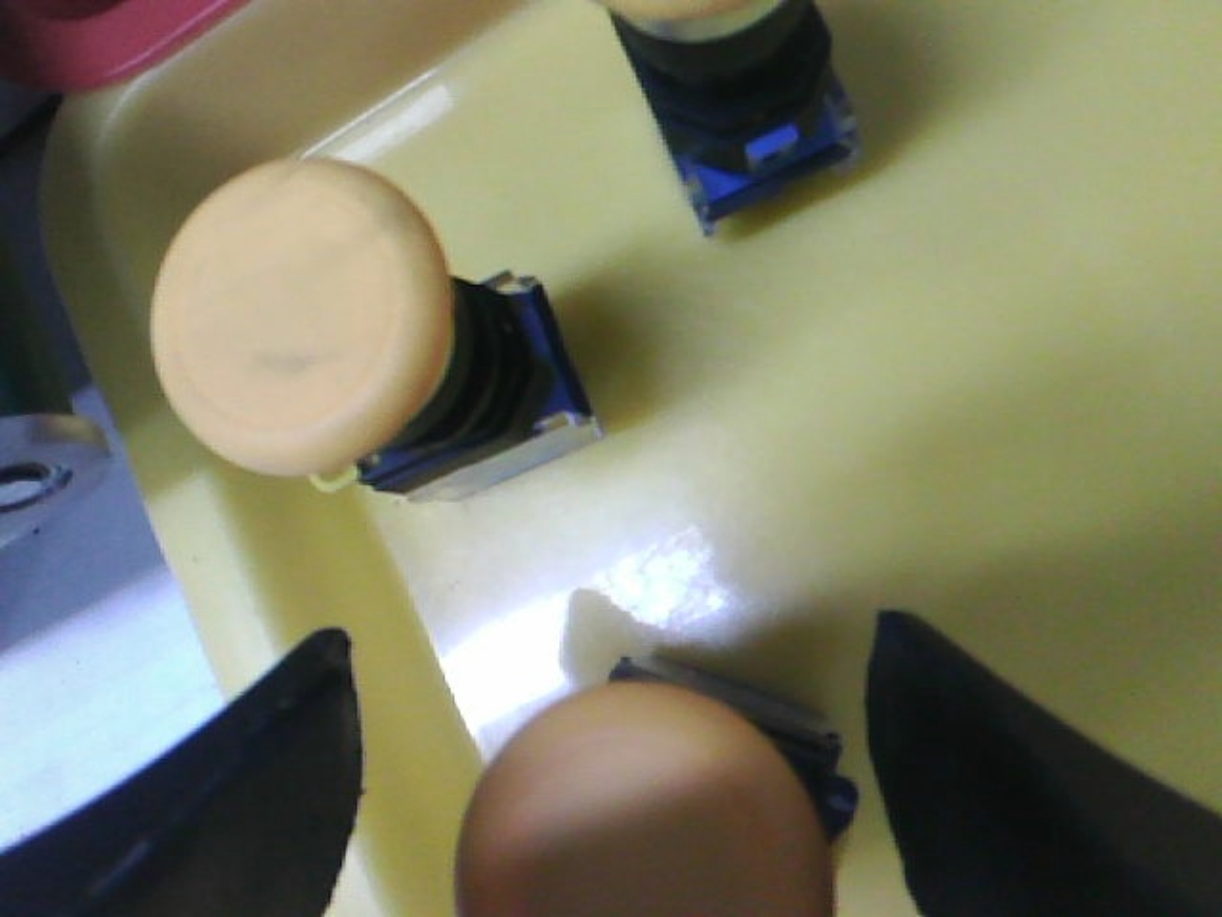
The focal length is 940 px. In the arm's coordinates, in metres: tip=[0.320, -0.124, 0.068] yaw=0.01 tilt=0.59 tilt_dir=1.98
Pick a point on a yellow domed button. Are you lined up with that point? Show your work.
Yellow domed button: at (302, 297)
Going straight down, the gripper lands at: (629, 694)
Error right in the picture ≈ -0.033 m
Error up in the picture ≈ 0.047 m
Picture right, in the arm's axes = (cos(yaw), sin(yaw)) = (cos(0.01), sin(0.01)) = (1.000, 0.010)
Picture up, in the arm's axes = (-sin(yaw), cos(yaw)) = (-0.010, 1.000)
Move = error right × picture right + error up × picture up = -0.033 × (1.000, 0.010) + 0.047 × (-0.010, 1.000) = (-0.033, 0.047) m
Target = tip + move = (0.320, -0.124) + (-0.033, 0.047) = (0.287, -0.077) m
Length of the move = √((-0.033)² + 0.047²) = 0.057 m
Lined up (within 0.02 m)? 0.057 ≥ 0.02, so no
